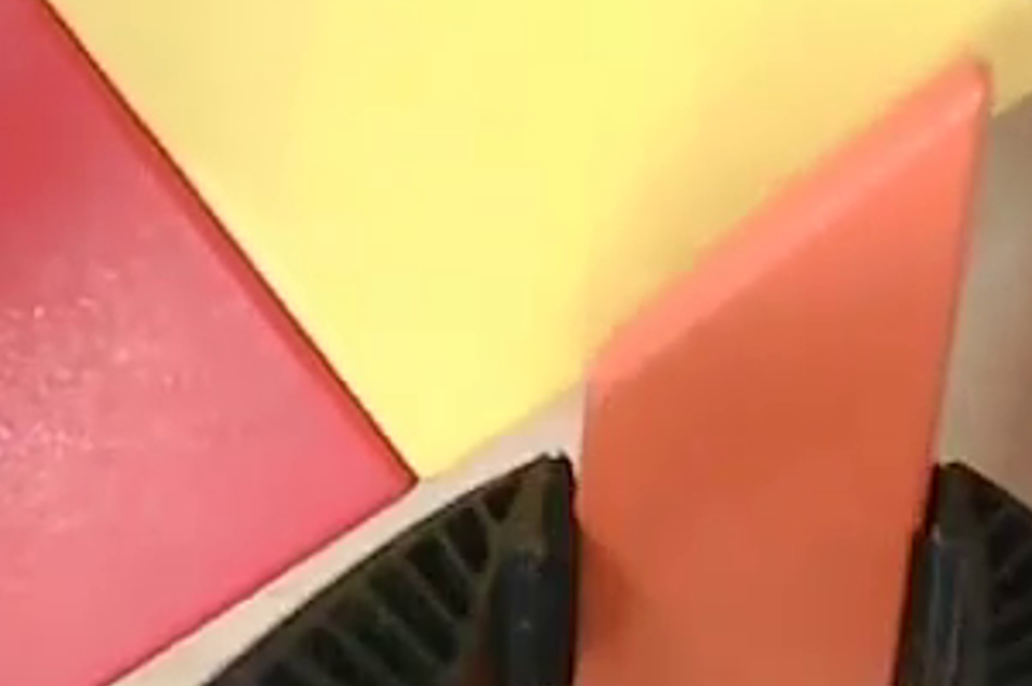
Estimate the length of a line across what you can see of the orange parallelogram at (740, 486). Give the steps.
True span ~ 2.6 cm
Opposite edges: (579, 461), (921, 516)
Span in the image = sqrt((921 - 579)**2 + (516 - 461)**2) = 346 px
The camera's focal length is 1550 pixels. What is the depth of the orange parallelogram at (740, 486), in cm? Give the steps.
Depth = focal length * true span / span in the image = 1550 * 2.6 / 346 = 11.6 cm
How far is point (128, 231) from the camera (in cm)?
13.4
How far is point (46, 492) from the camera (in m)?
0.142
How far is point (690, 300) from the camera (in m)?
0.114
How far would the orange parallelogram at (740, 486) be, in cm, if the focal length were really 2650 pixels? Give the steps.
Depth = focal length * true span / span in the image = 2650 * 2.6 / 346 = 19.9 cm
